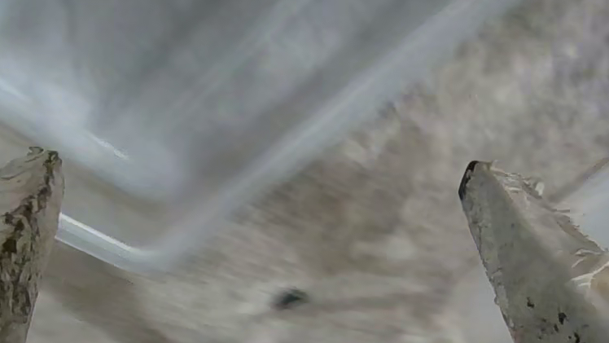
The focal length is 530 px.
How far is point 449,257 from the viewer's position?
0.217 m

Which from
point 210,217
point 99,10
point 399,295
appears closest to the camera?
point 99,10

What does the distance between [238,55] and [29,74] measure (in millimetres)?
56

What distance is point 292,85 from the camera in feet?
0.494

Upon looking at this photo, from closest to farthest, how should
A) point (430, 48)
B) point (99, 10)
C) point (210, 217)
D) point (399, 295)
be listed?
1. point (99, 10)
2. point (430, 48)
3. point (210, 217)
4. point (399, 295)

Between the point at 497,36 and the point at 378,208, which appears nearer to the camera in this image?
the point at 497,36

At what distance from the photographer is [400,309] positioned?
0.238 m

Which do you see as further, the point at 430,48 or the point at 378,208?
the point at 378,208

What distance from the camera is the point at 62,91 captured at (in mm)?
136

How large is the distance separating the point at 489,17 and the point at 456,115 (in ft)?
0.101

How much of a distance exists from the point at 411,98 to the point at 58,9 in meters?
0.100

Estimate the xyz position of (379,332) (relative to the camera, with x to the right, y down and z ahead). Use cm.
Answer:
(3.4, 7.5, 24.8)

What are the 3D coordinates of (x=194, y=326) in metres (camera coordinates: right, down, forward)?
(-0.048, 0.067, 0.220)

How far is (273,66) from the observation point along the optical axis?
14.5 cm

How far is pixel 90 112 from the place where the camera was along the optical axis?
142 millimetres

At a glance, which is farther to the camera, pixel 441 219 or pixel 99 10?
pixel 441 219

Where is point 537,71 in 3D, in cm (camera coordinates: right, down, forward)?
(6.6, -2.8, 16.5)

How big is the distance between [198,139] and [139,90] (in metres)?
0.024

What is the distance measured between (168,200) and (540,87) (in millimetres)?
118

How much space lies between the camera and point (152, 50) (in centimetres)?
13.5

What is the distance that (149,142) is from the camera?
153 millimetres

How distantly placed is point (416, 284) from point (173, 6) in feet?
0.504

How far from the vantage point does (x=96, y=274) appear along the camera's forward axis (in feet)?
0.610
